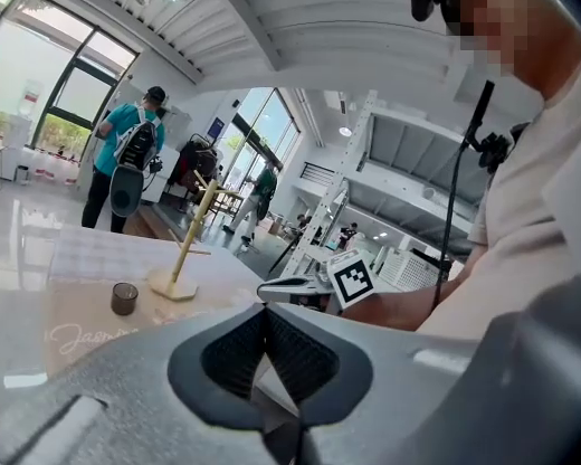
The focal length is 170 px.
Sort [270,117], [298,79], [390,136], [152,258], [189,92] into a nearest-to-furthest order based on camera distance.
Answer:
[152,258]
[390,136]
[298,79]
[189,92]
[270,117]

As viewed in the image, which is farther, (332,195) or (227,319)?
(332,195)

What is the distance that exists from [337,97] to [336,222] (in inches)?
192.51

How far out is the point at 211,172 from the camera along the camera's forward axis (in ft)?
9.87

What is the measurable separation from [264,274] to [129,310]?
2.15 m

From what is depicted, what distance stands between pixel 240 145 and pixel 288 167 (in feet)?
6.35

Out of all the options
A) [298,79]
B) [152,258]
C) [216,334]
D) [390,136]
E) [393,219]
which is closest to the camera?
[216,334]

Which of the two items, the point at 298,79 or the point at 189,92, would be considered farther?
the point at 189,92

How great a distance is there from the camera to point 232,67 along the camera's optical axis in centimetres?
190.5

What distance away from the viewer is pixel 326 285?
0.27 metres

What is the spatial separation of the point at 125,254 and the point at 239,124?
4.51 meters

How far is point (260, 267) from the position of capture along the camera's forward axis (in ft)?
8.32

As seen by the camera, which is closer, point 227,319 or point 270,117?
point 227,319

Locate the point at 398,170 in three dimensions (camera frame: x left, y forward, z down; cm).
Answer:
(-89.4, 123.6, -49.0)

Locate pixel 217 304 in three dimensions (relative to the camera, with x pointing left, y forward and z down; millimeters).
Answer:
(223, 478, 230)

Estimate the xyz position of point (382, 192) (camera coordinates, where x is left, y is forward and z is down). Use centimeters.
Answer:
(-44.5, 76.0, -18.4)

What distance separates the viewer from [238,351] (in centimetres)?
7.8

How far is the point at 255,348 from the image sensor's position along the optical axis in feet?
0.31

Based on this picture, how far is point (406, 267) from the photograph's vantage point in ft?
2.93

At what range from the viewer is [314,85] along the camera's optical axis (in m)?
1.53

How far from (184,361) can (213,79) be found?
365.4 cm

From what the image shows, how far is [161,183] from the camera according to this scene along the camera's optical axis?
240.3 cm

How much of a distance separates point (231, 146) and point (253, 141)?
75.2 cm
